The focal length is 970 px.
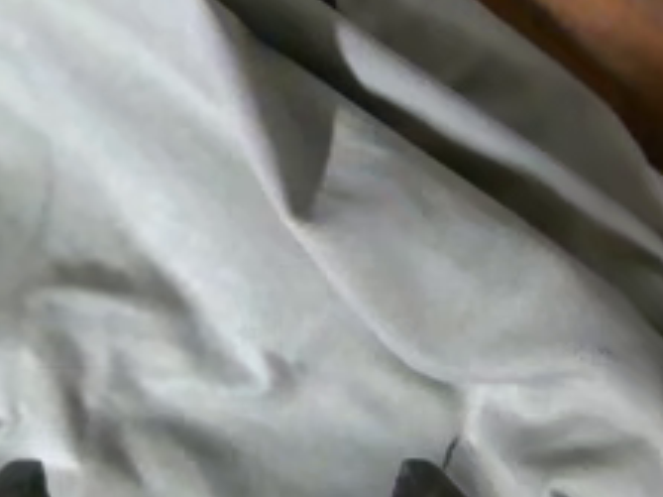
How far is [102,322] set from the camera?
0.745ft

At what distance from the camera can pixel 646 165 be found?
19.0 cm

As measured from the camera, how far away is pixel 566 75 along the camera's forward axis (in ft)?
0.630

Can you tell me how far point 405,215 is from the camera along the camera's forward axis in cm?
19.5

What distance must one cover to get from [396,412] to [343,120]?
0.209ft

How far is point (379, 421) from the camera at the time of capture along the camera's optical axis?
0.214m

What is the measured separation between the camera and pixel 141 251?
0.221 meters

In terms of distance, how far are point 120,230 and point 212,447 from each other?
5.5 centimetres

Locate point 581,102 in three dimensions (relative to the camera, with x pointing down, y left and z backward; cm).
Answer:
(-2.8, -4.8, -19.1)

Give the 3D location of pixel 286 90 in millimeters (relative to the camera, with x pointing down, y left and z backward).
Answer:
(-32, 9, -195)

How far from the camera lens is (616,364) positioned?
0.612 ft

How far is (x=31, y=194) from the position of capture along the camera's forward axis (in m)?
0.229

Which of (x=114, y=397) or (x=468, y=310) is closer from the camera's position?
(x=468, y=310)

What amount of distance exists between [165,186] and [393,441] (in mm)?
75

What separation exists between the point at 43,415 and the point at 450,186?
11.6 cm

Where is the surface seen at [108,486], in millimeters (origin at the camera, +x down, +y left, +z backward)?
(57, 54, -233)

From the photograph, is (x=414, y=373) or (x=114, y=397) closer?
(x=414, y=373)

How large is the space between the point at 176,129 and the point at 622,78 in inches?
3.61

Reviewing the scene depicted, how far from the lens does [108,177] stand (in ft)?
0.719

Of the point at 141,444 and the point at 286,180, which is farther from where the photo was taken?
the point at 141,444

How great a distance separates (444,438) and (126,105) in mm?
99
